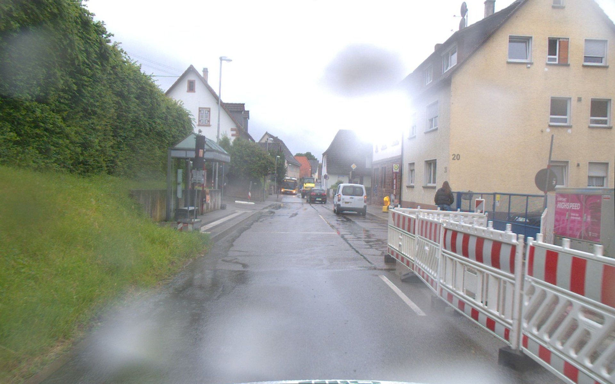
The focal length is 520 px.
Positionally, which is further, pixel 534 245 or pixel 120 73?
pixel 120 73

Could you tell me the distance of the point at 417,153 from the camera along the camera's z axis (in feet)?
100

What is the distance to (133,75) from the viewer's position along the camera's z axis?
1802 cm

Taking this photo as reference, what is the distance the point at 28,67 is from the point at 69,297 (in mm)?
7089

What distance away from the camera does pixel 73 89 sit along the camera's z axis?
13228mm

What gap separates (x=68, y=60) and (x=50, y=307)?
917cm

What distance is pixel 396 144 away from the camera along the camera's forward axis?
3675 cm

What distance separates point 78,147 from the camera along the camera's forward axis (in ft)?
48.3

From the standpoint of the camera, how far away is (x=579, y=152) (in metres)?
24.6

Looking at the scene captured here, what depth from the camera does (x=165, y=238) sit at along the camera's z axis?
10.5 metres

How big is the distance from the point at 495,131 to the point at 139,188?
53.8ft

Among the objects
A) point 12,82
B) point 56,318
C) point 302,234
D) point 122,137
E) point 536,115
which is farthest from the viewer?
point 536,115

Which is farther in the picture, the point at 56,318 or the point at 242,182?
the point at 242,182

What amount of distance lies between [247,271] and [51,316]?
478 centimetres

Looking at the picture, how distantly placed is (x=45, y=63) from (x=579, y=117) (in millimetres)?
22766

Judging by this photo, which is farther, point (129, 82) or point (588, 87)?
point (588, 87)

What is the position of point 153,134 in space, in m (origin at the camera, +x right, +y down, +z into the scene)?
(-6.77, -2.22, 22.01)

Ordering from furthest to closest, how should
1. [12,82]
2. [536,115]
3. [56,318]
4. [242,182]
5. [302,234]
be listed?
[242,182]
[536,115]
[302,234]
[12,82]
[56,318]

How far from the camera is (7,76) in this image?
34.5 feet

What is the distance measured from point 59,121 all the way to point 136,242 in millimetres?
5254

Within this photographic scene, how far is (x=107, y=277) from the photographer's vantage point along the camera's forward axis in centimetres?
682

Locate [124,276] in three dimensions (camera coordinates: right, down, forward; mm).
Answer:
(-2669, 1189, 7335)

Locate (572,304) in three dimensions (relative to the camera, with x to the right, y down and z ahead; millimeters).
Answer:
(1944, 824, 3870)
